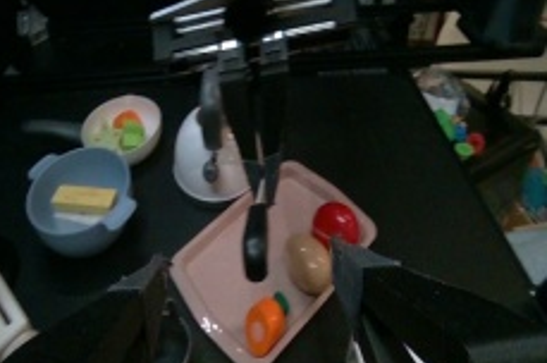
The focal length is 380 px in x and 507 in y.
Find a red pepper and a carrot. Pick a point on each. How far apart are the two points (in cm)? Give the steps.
Red pepper: pixel (340, 223), depth ≈ 40.2 cm
Carrot: pixel (268, 325), depth ≈ 35.0 cm
Difference across the image ≈ 10.7 cm
Depth difference = 40.2 - 35.0 = 5.2 cm
Straight-line distance = √(difference across the image² + depth difference²) = √(10.7² + 5.2²) = 11.9 cm
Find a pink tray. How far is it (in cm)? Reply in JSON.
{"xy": [213, 282], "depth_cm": 40.9}
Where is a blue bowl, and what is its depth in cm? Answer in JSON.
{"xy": [80, 199], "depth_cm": 43.2}
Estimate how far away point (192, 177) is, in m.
0.465
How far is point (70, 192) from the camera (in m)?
0.440
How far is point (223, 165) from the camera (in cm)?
45.2
